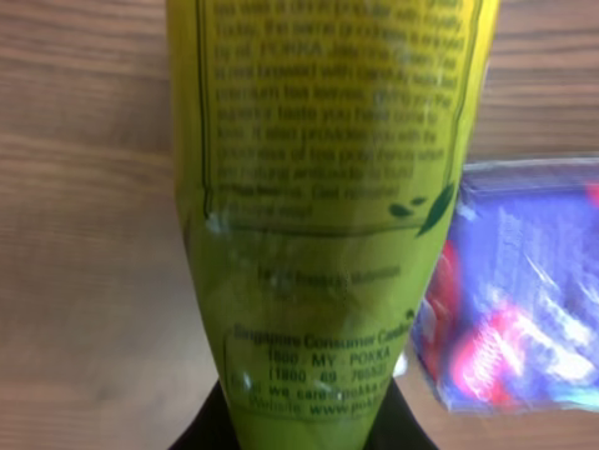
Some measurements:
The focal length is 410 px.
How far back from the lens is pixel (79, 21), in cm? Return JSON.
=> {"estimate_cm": 21.0}
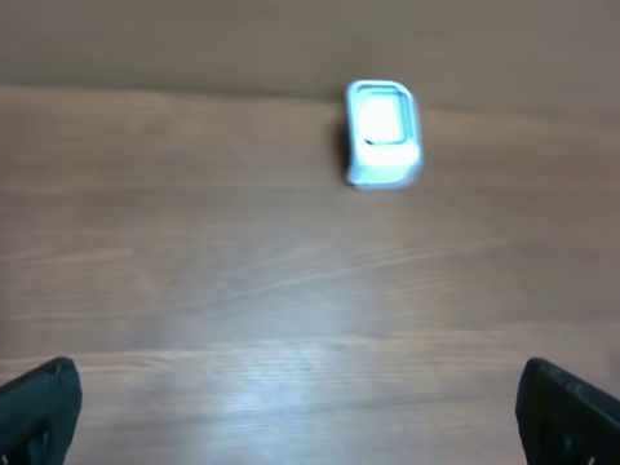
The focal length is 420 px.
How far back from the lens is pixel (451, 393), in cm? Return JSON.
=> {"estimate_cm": 49.9}
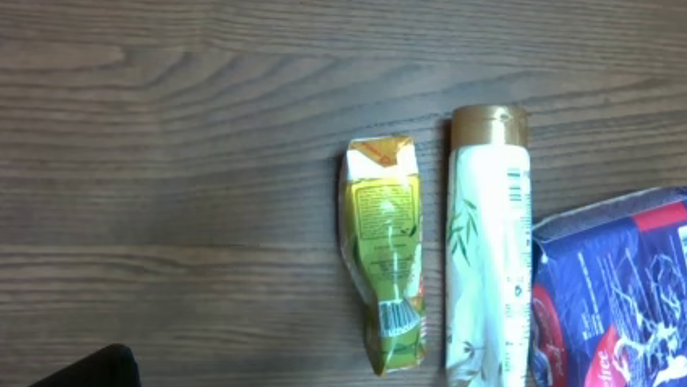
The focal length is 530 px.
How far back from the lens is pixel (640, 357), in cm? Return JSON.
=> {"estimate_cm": 28.8}
